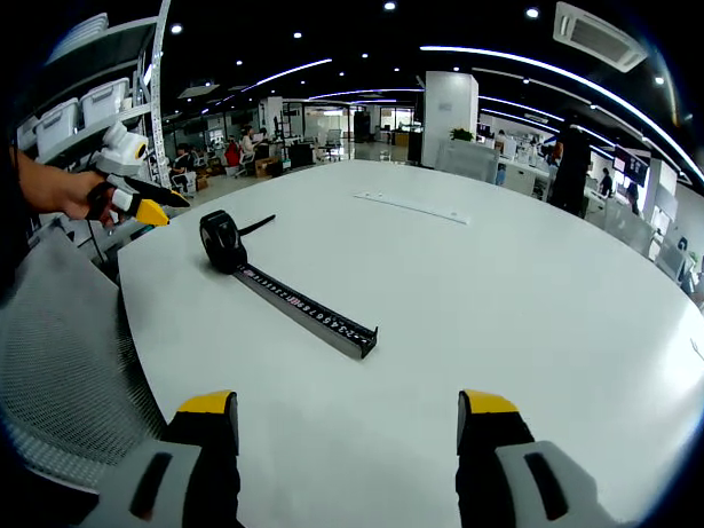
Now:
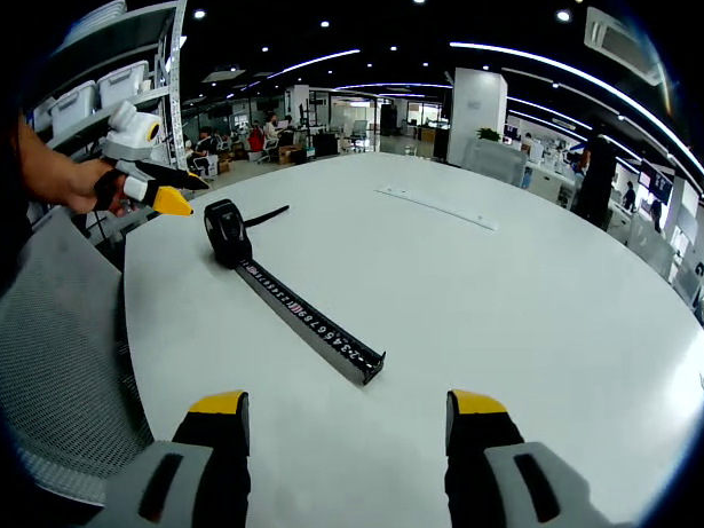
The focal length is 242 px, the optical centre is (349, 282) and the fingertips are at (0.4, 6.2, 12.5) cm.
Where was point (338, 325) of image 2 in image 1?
[333, 311]
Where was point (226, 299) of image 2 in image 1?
[224, 302]
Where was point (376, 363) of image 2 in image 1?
[370, 338]
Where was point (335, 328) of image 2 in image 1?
[331, 313]
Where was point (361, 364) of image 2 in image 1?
[357, 340]
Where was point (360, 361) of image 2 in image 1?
[355, 338]
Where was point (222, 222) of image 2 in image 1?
[219, 231]
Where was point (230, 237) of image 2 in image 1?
[227, 245]
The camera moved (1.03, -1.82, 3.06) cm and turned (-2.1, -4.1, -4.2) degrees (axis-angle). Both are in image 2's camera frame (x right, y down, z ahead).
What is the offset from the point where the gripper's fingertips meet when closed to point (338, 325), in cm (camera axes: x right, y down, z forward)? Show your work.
Same point in image 1: (333, 311)
Lens distortion: small
With the camera's turn undone = (333, 311) rotated by (2.1, 4.1, 4.2) degrees = (349, 301)
Disparity in y = 301 - 325 = -24 px
Pixels from centre = 301 - 282 = 19 px
Depth = (focal length * move down - pixels from centre * move ahead) / disparity = (242 * (-1.82) - 19 * 3.06) / (-24) = (-440.44 - 58.14) / (-24) = -498.58 / (-24) = 20.8 cm
Right of the camera = (x - centre x) * depth / focal length = (338 - 349) * 20.8 / 242 = -0.9 cm
Down from the camera = (y - centre y) * depth / focal length = (325 - 282) * 20.8 / 242 = 3.7 cm
Offset = (right, down, depth) - fingertips = (-0.9, 3.7, 20.8) - (0.4, 6.2, 12.5) = (-1.3, -2.5, 8.3) cm
Is that point where the fingertips would close? no
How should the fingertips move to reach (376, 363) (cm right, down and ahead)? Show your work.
Same point in image 1: (370, 338)
Lens distortion: small
With the camera's turn undone = (370, 338) rotated by (2.1, 4.1, 4.2) degrees = (383, 331)
Disparity in y = 331 - 363 = -32 px
Pixels from centre = 331 - 282 = 49 px
Depth = (focal length * move down - pixels from centre * move ahead) / disparity = (242 * (-1.82) - 49 * 3.06) / (-32) = (-440.44 - 149.94) / (-32) = -590.38 / (-32) = 18.4 cm
Right of the camera: about 2.1 cm
Down from the camera: about 6.5 cm
Offset = (right, down, depth) - fingertips = (2.1, 6.5, 18.4) - (0.4, 6.2, 12.5) = (1.7, 0.3, 5.9) cm
Is that point where the fingertips would close? no
